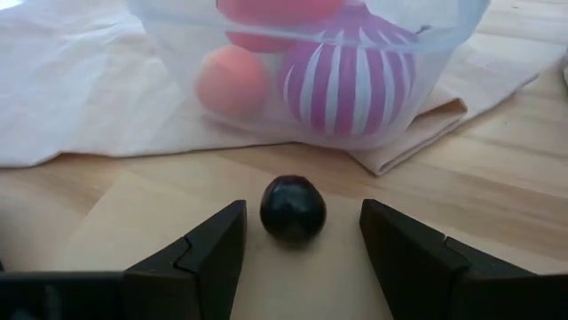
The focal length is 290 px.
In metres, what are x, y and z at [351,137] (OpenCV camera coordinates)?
(0.026, -0.010, 0.109)

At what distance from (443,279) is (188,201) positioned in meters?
0.087

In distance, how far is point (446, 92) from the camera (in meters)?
0.127

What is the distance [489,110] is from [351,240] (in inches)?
3.67

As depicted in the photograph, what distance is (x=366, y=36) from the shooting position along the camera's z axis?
9.3 centimetres

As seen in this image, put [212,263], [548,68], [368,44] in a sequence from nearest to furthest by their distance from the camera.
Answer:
1. [212,263]
2. [368,44]
3. [548,68]

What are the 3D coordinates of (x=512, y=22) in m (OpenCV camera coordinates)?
(0.143, -0.087, 0.178)

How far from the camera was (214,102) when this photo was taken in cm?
11.9

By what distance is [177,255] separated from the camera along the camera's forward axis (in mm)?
64

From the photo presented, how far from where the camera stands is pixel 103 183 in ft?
0.386

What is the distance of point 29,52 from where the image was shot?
0.168m

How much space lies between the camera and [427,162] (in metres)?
0.117

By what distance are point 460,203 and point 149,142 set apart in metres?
0.127

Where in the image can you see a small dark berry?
(293, 209)

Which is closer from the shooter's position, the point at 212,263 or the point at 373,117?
the point at 212,263

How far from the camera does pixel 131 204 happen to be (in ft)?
0.366

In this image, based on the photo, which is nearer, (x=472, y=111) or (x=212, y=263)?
(x=212, y=263)

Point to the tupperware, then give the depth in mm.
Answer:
(311, 80), 99 mm

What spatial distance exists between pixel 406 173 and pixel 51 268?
0.436 feet
